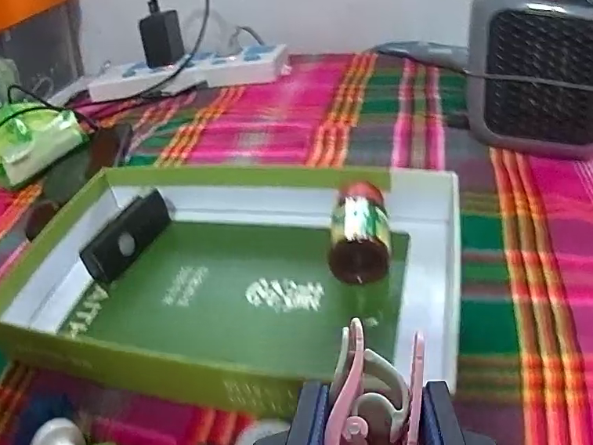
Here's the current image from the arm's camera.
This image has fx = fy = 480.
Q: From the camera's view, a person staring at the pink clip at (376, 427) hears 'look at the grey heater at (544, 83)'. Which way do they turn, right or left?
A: right
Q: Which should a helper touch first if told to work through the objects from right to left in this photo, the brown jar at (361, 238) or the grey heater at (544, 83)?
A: the grey heater
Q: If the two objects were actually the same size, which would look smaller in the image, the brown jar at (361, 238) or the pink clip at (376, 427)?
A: the brown jar
